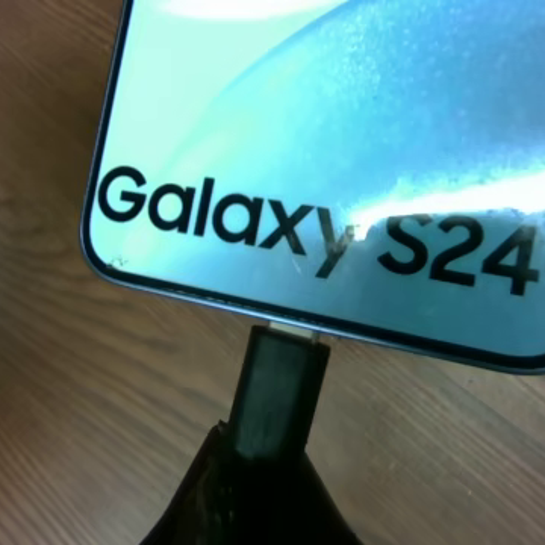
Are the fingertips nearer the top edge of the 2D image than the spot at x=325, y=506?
Yes.

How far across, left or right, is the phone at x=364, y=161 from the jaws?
Maybe 15 mm to the right.

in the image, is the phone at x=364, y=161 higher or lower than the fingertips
In the image, the phone at x=364, y=161 appears higher than the fingertips.

